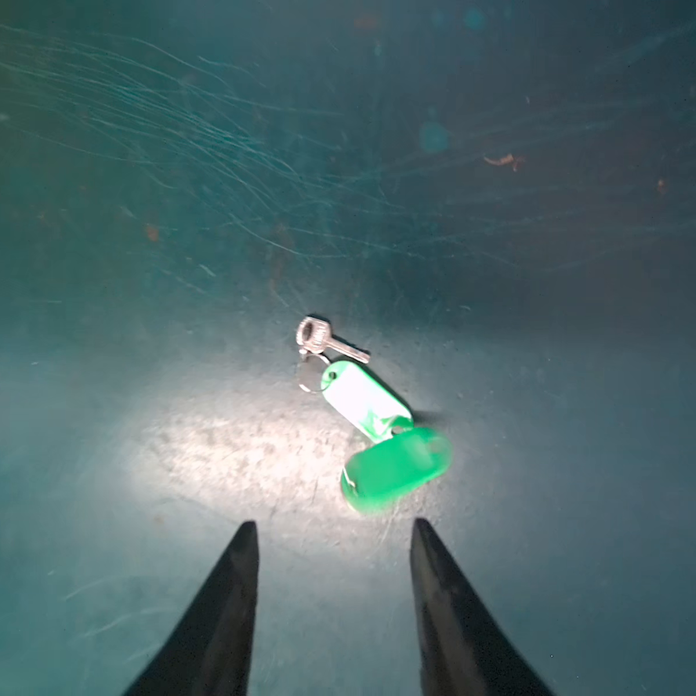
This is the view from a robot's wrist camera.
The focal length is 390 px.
Query: What translation, sideways and vertical only, points the jaws at the white-labelled key at pixel (316,339)?
Result: 0.5cm to the left; 0.2cm up
Query: is it lined up with the green-tagged key at pixel (354,392) within 5cm or not
A: Yes B: No
Result: A
Query: Along the line the hand is pointing, how far ahead of the fingertips does the white-labelled key at pixel (316,339) lie?
A: 108.7cm B: 22.8cm C: 10.5cm D: 49.8cm
Result: C
